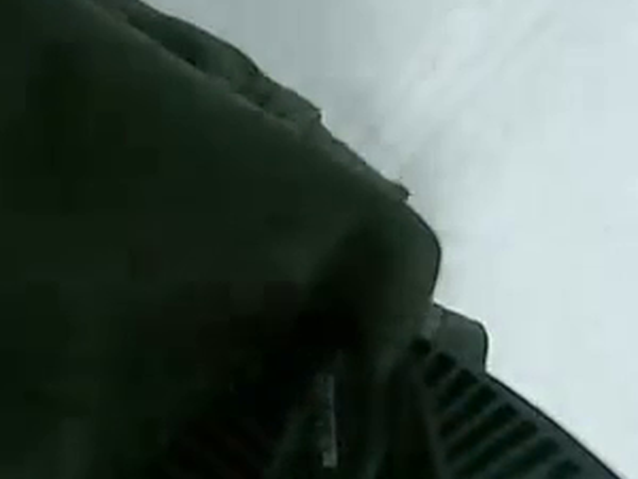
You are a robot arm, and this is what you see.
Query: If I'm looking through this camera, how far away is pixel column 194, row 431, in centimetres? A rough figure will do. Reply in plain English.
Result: It's about 11 cm away.
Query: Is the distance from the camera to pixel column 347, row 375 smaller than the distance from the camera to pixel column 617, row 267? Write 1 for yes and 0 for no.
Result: 1
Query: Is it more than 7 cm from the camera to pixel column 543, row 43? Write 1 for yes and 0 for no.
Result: 1
